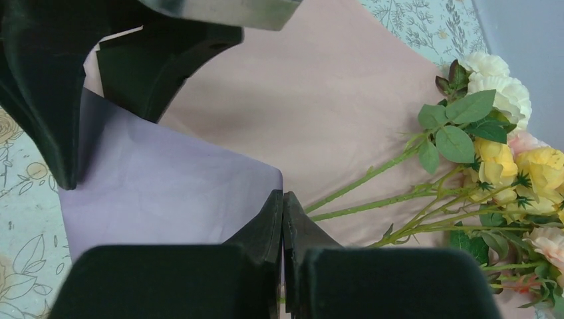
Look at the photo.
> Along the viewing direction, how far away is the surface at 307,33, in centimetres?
Approx. 32.4 centimetres
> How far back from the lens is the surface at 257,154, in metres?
Approx. 0.265 metres
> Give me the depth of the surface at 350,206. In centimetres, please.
Approx. 28.7 centimetres
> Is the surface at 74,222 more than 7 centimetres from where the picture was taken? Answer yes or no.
Yes
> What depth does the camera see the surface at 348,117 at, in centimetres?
Approx. 31.5 centimetres
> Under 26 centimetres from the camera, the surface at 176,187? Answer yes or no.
Yes
